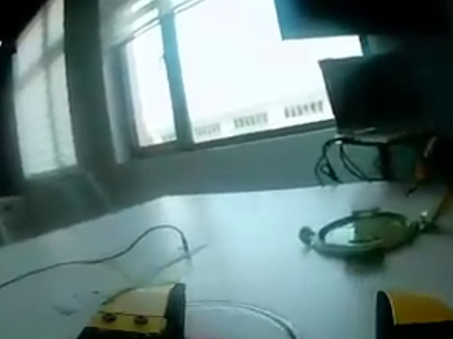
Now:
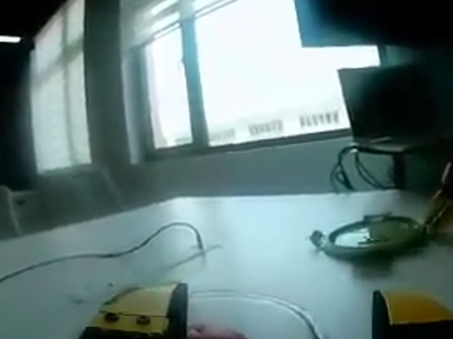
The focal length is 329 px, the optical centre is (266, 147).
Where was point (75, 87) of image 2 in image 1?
[57, 89]
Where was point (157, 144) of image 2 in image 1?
[142, 142]
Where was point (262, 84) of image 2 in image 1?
[245, 78]
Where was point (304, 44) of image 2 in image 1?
[284, 36]
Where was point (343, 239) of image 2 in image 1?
[333, 236]
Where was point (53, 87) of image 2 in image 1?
[35, 90]
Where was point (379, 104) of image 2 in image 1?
[362, 94]
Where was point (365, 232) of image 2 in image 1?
[354, 229]
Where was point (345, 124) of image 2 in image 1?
[329, 115]
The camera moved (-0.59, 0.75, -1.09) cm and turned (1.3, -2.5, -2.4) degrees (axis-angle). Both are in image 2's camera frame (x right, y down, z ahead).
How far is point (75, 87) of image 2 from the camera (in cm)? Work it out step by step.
Same point in image 1: (57, 89)
Lens distortion: too large to triangulate
Depth ≈ 271.4 cm
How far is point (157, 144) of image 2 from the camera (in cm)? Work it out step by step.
Same point in image 1: (142, 142)
Lens distortion: too large to triangulate
Depth ≈ 218.8 cm
